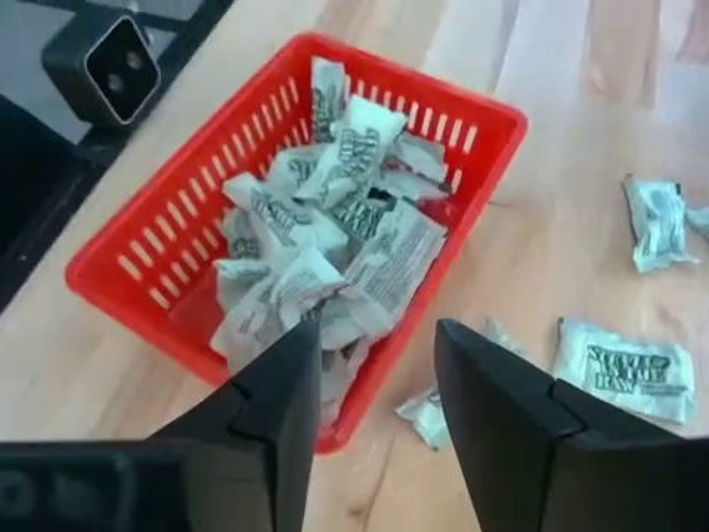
What horizontal-and-vertical displacement aligns the gripper with the stray packet at pixel <635, 374> (cm)? Answer: right by 10.8, then down by 5.4
Could you estimate how far the red basket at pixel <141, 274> is from the fingertips of the gripper (cm)? Number only. Answer: 12.1
Estimate how much forward motion is left before the fingertips come level with the stray packet at pixel <635, 374>. I need it in cm. Number only. Answer: 7.0
